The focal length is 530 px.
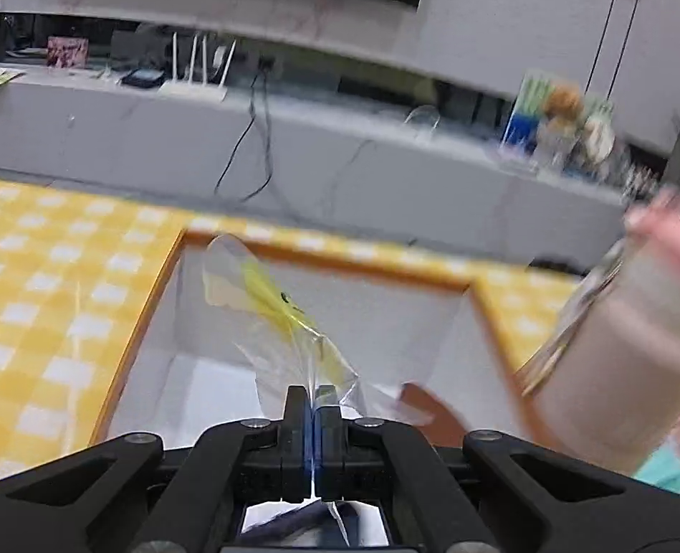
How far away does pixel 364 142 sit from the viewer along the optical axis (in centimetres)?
146.5

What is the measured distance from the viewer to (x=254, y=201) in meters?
1.531

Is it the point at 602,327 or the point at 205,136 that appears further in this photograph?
the point at 205,136

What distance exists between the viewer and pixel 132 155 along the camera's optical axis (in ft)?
4.697

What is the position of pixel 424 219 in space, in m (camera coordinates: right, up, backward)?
(0.254, 0.171, -1.594)

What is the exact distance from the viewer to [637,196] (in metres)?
1.580

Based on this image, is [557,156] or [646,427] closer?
[646,427]

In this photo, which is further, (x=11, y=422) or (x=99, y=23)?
(x=99, y=23)

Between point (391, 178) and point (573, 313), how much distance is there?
1.318 m

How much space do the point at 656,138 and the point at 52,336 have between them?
81.55 inches

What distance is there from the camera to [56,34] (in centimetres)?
148.4

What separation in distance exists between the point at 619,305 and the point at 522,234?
4.899 ft

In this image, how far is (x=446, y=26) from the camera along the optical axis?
5.039ft

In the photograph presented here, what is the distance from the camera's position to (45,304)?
40.1cm

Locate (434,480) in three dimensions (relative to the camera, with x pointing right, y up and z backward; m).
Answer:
(0.015, -0.033, -0.081)

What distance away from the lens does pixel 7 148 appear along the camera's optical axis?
1380 millimetres

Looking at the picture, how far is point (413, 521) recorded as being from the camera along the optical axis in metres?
0.071

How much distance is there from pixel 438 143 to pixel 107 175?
98.7 centimetres

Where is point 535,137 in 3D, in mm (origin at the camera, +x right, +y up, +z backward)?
(661, 465, -1683)

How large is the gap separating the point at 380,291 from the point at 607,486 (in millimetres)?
303

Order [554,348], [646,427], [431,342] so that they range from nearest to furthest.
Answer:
[646,427], [554,348], [431,342]

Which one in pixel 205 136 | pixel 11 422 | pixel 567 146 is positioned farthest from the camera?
pixel 567 146
